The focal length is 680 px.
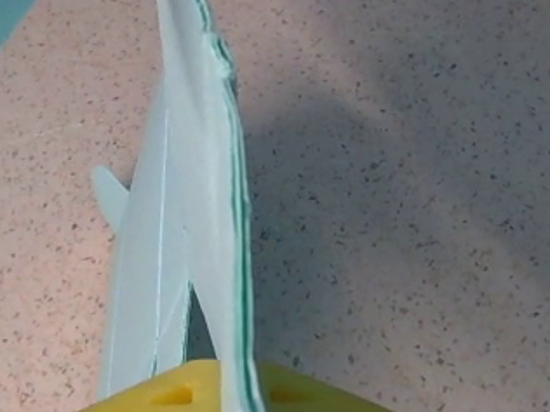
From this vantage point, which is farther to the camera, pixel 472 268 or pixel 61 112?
pixel 61 112

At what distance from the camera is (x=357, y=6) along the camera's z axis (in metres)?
0.453

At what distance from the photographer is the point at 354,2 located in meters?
0.455

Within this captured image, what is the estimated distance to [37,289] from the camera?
1.256 feet

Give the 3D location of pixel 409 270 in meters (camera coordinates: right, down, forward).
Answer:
(0.067, 0.032, 0.354)

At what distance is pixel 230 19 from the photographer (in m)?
0.467

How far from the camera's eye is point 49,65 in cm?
47.6

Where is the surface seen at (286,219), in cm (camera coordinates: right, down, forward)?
(0.6, 0.7, 38.0)

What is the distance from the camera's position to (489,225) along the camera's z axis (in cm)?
35.9

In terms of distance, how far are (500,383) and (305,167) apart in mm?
151

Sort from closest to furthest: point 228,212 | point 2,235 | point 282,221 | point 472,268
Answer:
point 228,212 < point 472,268 < point 282,221 < point 2,235

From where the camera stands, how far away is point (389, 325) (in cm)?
34.1

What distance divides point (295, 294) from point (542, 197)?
0.449 ft

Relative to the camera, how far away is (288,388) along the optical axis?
0.084 metres

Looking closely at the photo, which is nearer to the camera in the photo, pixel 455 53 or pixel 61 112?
pixel 455 53

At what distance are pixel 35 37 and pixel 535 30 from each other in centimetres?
34.8

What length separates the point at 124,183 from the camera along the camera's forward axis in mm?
410

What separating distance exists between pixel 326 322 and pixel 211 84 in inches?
11.09

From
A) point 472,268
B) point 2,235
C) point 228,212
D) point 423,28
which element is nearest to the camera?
point 228,212

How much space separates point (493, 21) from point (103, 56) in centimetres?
26.2

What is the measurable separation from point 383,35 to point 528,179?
132mm

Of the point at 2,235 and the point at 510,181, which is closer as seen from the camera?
the point at 510,181

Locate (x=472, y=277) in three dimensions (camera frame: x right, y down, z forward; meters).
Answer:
(0.096, 0.034, 0.347)
